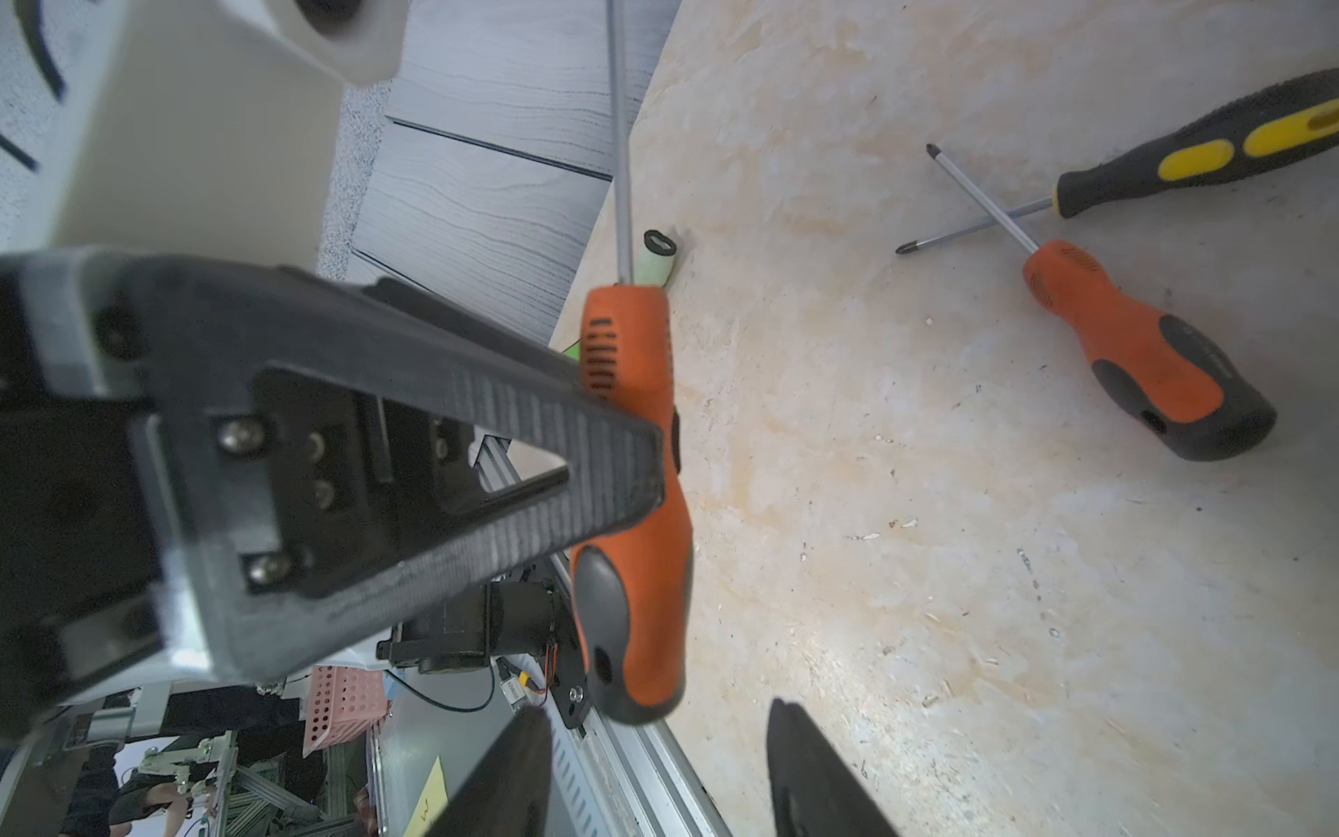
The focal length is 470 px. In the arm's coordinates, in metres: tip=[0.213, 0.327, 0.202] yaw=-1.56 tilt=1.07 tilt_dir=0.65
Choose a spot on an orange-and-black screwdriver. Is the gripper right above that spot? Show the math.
Orange-and-black screwdriver: pixel (1169, 376)
Spot straight below the gripper: (679, 707)
Gap right in the image ≈ 0.088 m
Gap up in the image ≈ 0.092 m
Image right, in the arm's axes = (cos(yaw), sin(yaw)) = (cos(-1.56), sin(-1.56)) = (0.011, -1.000)
Image up, in the arm's axes = (-sin(yaw), cos(yaw)) = (1.000, 0.011)
Move = gap right × image right + gap up × image up = 0.088 × (0.011, -1.000) + 0.092 × (1.000, 0.011) = (0.093, -0.087) m
New position = tip + move = (0.213, 0.327) + (0.093, -0.087) = (0.306, 0.240) m
Length of the move = √(0.093² + (-0.087)²) = 0.127 m
Lined up (within 0.02 m)? 0.127 ≥ 0.02, so no
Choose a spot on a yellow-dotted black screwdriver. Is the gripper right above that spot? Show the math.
Yellow-dotted black screwdriver: pixel (1206, 164)
Spot straight below the gripper: (679, 707)
Gap right in the image ≈ 0.115 m
Gap up in the image ≈ 0.167 m
Image right, in the arm's axes = (cos(yaw), sin(yaw)) = (cos(-1.56), sin(-1.56)) = (0.011, -1.000)
Image up, in the arm's axes = (-sin(yaw), cos(yaw)) = (1.000, 0.011)
Move = gap right × image right + gap up × image up = 0.115 × (0.011, -1.000) + 0.167 × (1.000, 0.011) = (0.168, -0.113) m
New position = tip + move = (0.213, 0.327) + (0.168, -0.113) = (0.381, 0.214) m
Length of the move = √(0.168² + (-0.113)²) = 0.202 m
Lined up (within 0.02 m)? 0.202 ≥ 0.02, so no
